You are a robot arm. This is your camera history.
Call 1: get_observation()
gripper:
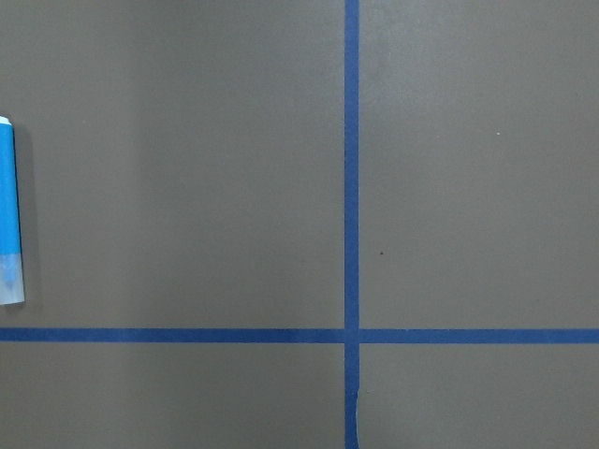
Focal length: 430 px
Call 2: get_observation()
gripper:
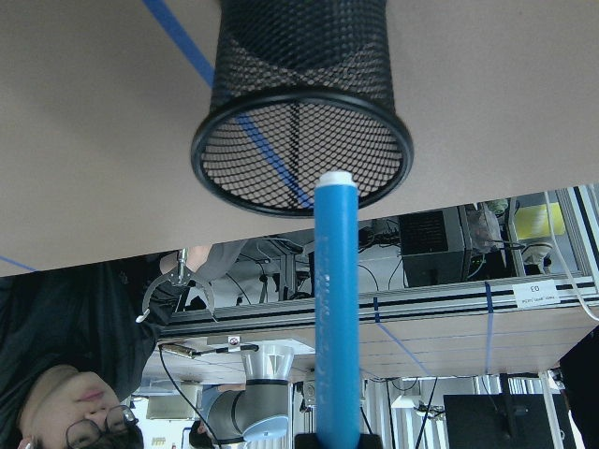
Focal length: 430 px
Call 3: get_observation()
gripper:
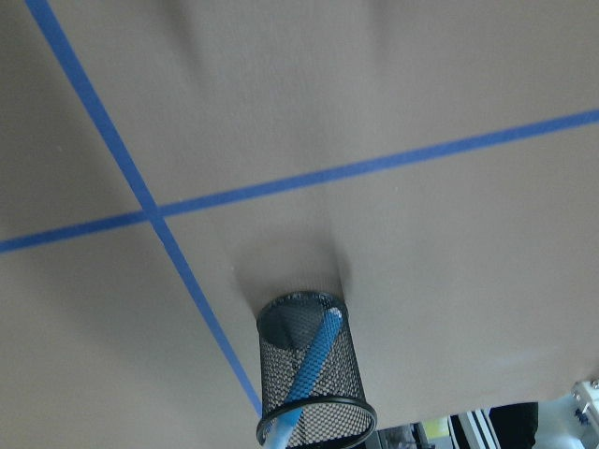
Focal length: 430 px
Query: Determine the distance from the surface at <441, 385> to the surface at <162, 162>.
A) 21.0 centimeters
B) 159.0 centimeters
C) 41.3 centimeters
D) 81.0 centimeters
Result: C
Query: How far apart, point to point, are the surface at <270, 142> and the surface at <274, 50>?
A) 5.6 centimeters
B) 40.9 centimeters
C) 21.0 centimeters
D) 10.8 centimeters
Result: A
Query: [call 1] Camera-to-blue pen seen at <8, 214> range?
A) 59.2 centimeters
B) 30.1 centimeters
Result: B
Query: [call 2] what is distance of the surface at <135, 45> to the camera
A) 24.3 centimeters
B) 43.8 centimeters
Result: A
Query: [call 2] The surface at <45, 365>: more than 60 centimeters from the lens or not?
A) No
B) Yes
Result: B
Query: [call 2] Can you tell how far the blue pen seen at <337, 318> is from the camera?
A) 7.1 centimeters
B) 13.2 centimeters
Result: B
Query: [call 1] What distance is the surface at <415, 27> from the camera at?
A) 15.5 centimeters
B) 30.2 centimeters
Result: B
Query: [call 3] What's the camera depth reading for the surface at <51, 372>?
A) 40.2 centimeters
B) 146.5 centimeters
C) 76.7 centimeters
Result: A
